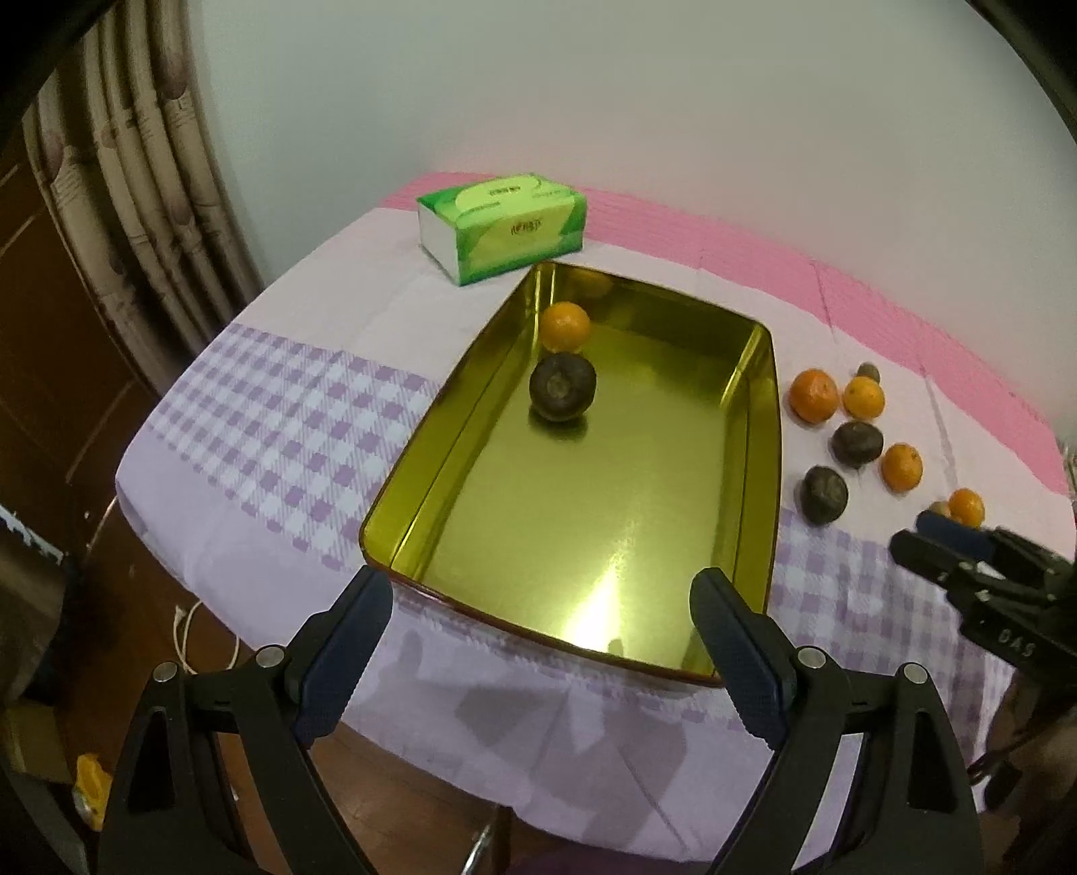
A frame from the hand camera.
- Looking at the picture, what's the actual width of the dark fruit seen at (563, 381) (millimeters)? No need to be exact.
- 39mm
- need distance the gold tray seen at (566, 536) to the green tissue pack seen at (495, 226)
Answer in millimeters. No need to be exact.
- 252mm
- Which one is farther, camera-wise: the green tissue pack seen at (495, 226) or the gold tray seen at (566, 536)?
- the green tissue pack
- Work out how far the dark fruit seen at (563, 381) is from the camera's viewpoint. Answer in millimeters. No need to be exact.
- 239mm
